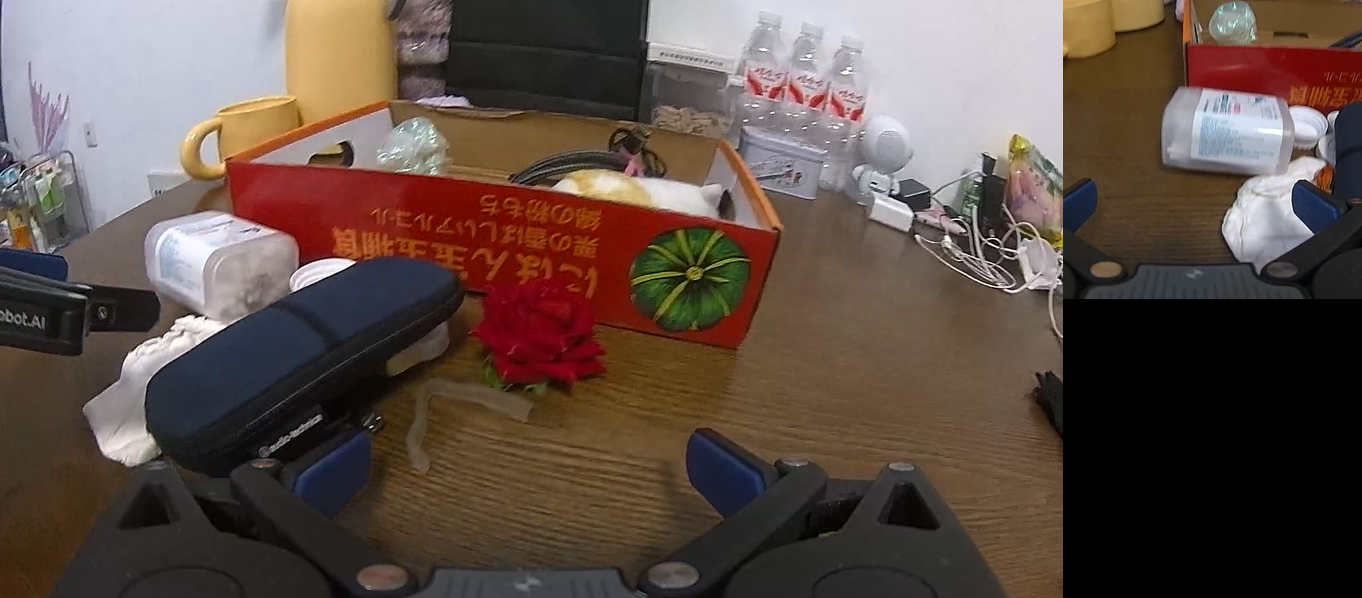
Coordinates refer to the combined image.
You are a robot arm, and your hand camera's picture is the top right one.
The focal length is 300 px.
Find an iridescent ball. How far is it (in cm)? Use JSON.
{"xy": [1230, 21], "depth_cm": 35.5}
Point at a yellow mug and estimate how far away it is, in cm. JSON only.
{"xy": [1077, 30], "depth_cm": 36.1}
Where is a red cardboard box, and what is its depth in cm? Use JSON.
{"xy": [1323, 78], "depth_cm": 23.7}
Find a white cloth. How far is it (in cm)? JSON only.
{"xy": [1271, 215], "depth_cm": 16.0}
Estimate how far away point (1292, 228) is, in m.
0.151
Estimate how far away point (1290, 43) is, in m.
0.414
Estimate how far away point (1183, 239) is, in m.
0.164
